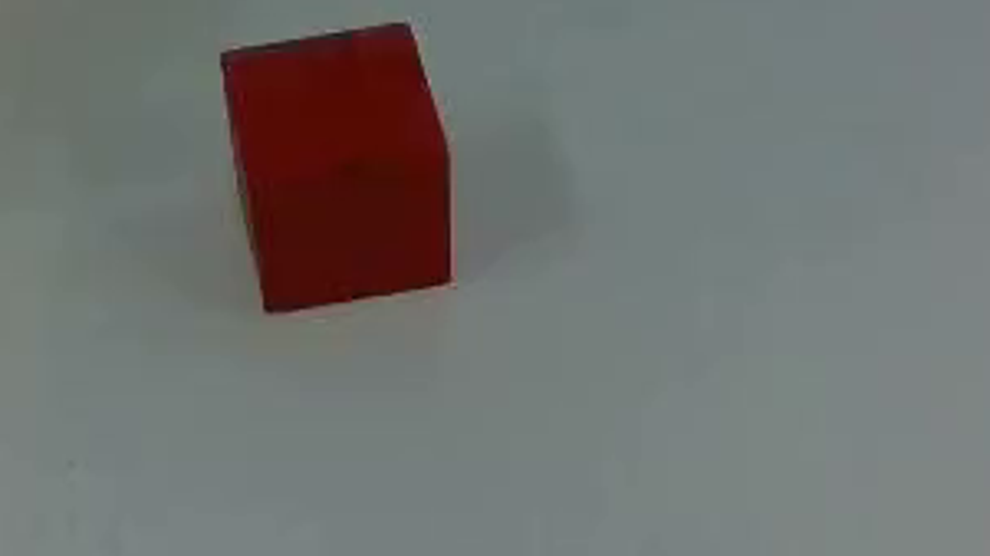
the whole block at (337, 166) breadth (centimeters): 4.9
range to the whole block at (337, 166) (centimeters): 47.1
